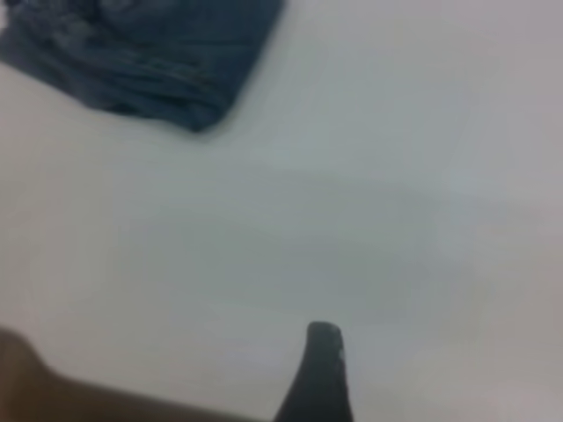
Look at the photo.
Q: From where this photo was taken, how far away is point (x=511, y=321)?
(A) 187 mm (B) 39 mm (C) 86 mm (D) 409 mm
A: D
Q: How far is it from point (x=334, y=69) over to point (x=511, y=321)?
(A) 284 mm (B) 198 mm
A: A
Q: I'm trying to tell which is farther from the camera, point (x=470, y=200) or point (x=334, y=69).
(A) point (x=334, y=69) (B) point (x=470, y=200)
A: A
